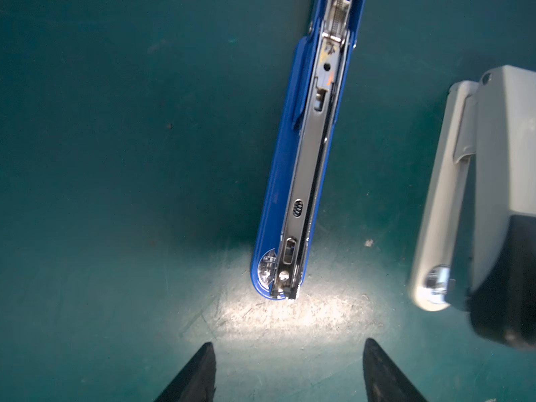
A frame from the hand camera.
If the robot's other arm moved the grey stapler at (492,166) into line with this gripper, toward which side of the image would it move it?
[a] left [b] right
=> [a]
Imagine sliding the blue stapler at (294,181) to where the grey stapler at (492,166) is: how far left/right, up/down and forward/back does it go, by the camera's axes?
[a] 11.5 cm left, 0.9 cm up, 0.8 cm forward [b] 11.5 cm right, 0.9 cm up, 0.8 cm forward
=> [b]
